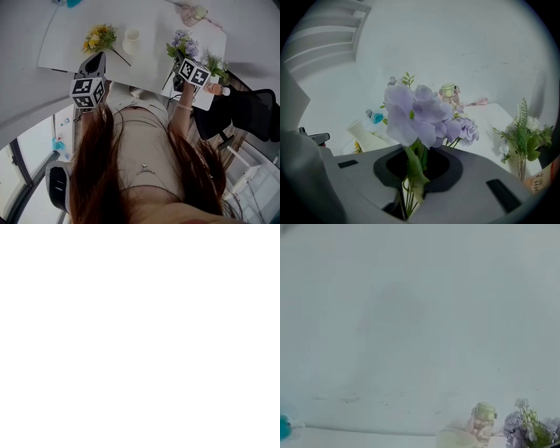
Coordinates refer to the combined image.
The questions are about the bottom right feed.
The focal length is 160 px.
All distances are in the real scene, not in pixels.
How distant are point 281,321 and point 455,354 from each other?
2.285 ft

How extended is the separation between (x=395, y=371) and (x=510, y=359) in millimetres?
516

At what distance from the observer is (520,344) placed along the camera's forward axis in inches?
27.65

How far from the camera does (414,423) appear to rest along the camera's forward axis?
1.837 ft

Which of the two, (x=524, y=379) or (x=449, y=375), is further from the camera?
(x=524, y=379)

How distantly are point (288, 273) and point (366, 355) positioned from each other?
1.564ft

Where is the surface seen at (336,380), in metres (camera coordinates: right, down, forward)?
(-0.309, 0.152, 0.526)

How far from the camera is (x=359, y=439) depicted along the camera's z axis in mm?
448

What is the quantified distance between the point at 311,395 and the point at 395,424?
354 mm

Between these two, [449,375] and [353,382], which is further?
[449,375]

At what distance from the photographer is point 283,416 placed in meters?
0.426

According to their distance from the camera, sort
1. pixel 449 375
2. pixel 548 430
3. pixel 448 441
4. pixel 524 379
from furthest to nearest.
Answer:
pixel 524 379 → pixel 449 375 → pixel 548 430 → pixel 448 441

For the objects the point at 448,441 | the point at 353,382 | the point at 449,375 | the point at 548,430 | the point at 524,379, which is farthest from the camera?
the point at 524,379

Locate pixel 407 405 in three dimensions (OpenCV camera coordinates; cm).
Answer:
(-4.7, 26.1, 56.5)

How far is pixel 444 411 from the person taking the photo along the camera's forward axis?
0.591 m

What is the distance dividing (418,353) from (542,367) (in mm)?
657

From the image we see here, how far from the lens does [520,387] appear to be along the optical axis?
0.681 meters

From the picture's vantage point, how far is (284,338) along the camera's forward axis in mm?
506

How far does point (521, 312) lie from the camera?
28.49 inches

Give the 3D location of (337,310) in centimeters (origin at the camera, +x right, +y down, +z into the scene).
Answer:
(-29.7, -10.8, 56.3)

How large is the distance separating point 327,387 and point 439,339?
0.468 m

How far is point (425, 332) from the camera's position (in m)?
0.615
